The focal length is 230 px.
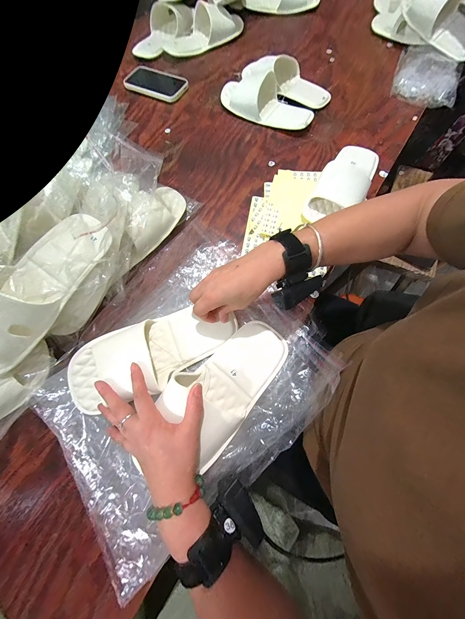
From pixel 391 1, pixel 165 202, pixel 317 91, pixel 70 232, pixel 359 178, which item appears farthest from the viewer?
pixel 391 1

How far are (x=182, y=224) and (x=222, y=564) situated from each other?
48.9cm

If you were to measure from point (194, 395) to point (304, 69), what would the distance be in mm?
834

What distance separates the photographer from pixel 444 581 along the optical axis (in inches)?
4.99

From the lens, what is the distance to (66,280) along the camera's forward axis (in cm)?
34.5

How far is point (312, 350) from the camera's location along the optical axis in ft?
1.13

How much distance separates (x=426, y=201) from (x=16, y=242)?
1.857ft

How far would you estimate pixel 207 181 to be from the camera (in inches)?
19.38

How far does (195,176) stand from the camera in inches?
19.60

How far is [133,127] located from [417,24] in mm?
760

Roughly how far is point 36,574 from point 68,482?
0.10 meters

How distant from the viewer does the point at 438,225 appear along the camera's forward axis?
235 millimetres

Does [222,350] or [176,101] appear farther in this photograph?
[176,101]

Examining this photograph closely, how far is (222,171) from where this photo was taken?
0.50 meters

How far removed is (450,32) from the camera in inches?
22.52

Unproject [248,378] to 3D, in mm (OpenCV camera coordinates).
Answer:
(25, 104, 345)

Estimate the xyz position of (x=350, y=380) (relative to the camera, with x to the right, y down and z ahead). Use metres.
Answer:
(0.145, 0.087, 0.277)

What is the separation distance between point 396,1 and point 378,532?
3.921 ft

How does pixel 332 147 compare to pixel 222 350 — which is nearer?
pixel 222 350

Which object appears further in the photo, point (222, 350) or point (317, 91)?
point (317, 91)

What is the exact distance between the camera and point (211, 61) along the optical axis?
2.135ft

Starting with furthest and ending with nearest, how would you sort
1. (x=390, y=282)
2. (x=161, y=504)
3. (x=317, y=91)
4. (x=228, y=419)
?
(x=390, y=282) → (x=317, y=91) → (x=228, y=419) → (x=161, y=504)

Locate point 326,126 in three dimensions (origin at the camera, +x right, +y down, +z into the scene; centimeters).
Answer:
(22.1, -42.7, 52.9)
